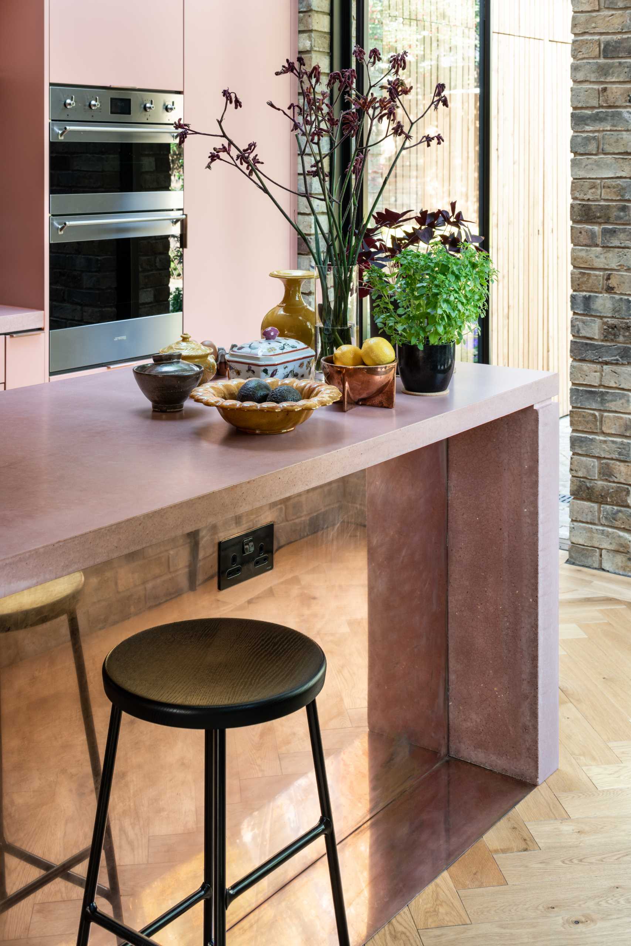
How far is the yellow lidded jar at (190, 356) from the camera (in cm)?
214.8
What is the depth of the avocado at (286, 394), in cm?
182.0
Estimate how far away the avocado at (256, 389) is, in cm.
185.7
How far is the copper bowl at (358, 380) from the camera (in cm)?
203.1
